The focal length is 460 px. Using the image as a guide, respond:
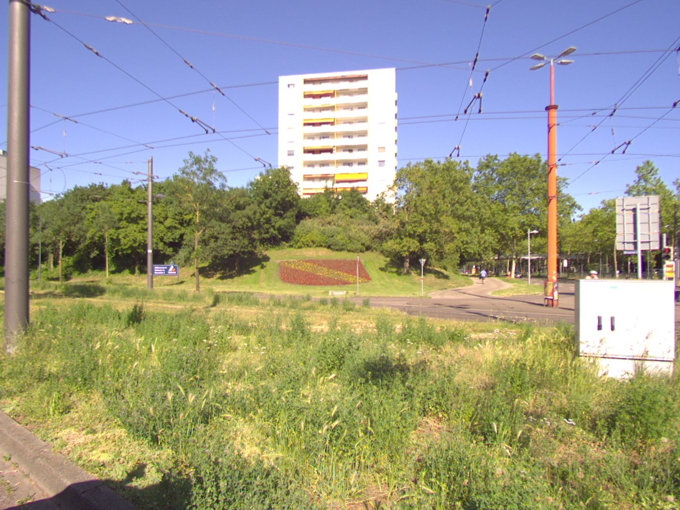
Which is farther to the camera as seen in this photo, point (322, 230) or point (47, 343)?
point (322, 230)

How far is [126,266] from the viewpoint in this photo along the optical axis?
5900 cm

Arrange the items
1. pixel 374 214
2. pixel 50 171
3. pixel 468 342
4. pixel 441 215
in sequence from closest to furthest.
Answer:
pixel 468 342
pixel 50 171
pixel 441 215
pixel 374 214

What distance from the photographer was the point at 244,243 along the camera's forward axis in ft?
143

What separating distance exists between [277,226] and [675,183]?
40.7 meters

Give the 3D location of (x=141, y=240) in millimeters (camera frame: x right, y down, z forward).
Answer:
(-22043, -1630, 49816)

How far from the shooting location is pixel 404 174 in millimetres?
46948

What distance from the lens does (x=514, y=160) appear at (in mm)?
72887

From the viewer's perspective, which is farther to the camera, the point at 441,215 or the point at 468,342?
the point at 441,215

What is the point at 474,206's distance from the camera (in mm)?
71209

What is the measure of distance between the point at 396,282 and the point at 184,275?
23.3m

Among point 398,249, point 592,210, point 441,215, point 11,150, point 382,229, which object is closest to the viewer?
point 11,150

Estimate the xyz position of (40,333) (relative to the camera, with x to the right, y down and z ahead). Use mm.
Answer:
(-5183, 1314, 7621)

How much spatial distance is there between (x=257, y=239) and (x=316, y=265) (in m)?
9.02

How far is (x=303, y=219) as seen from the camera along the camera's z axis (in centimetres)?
5783

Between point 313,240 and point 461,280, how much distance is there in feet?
59.7

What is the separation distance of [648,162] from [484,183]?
21981 millimetres

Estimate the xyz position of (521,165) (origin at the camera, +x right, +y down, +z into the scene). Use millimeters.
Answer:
(26697, -12888, 70759)

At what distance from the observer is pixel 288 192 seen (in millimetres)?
51764

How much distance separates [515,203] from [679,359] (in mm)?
69604

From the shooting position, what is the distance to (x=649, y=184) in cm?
5637

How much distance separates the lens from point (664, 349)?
6613 mm

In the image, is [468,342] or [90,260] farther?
[90,260]
